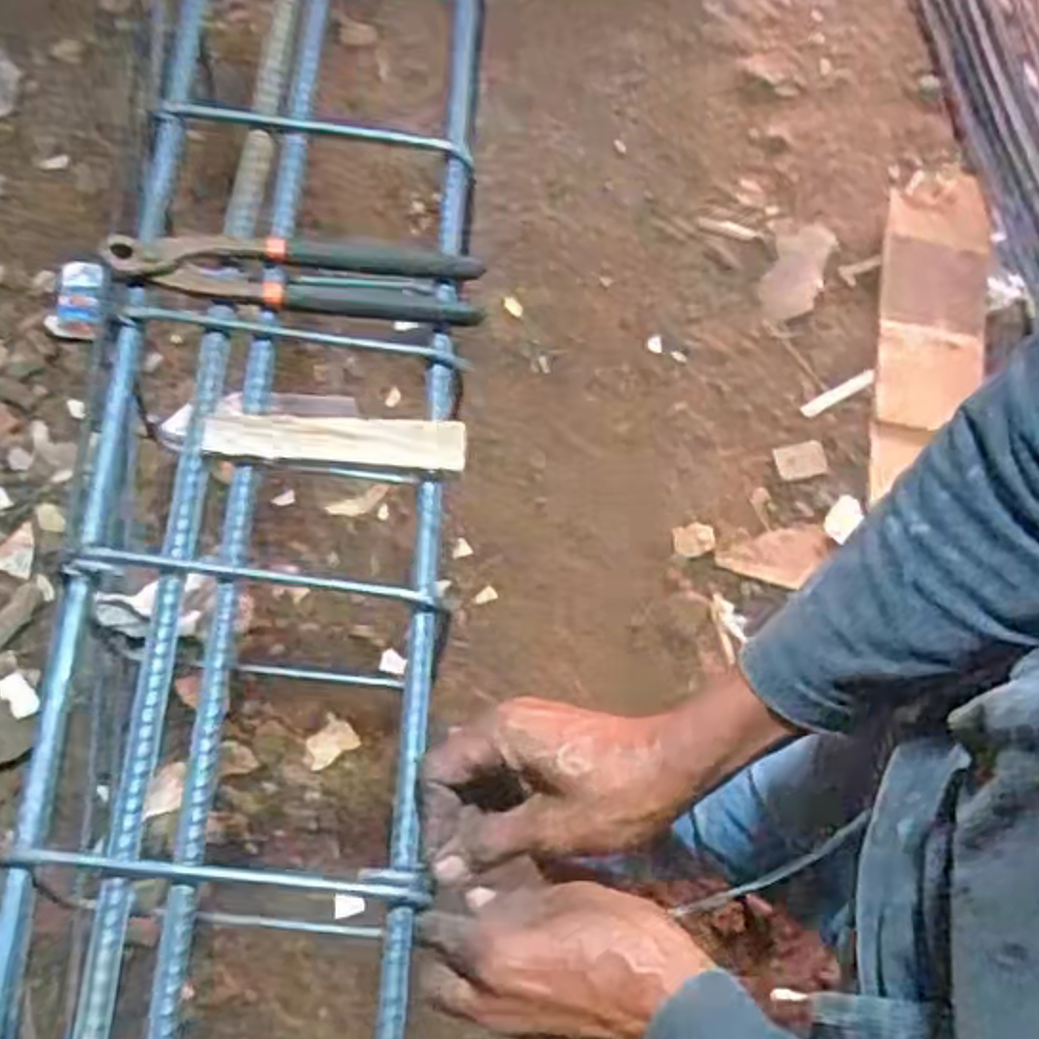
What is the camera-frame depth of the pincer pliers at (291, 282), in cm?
63.5
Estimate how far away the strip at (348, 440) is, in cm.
59.7
